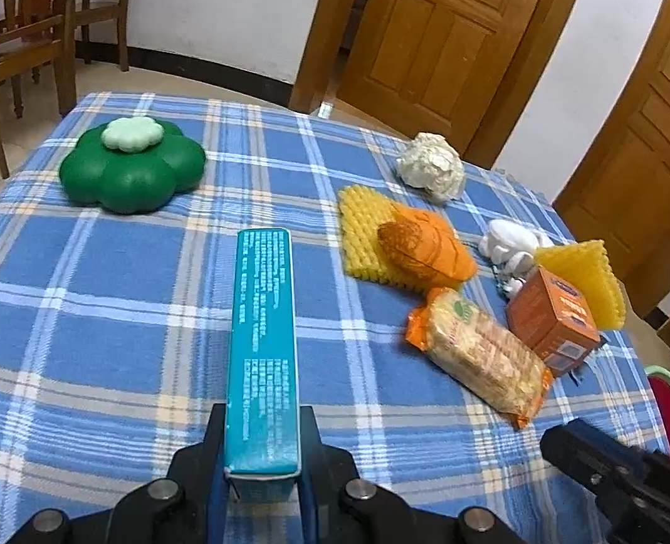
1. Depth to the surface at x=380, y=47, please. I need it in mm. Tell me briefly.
1792 millimetres, roughly.
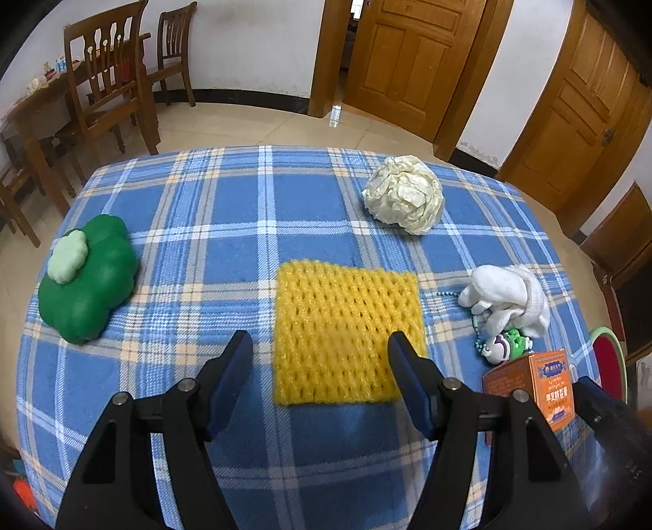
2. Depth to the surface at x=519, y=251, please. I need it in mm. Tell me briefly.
198 millimetres, roughly.
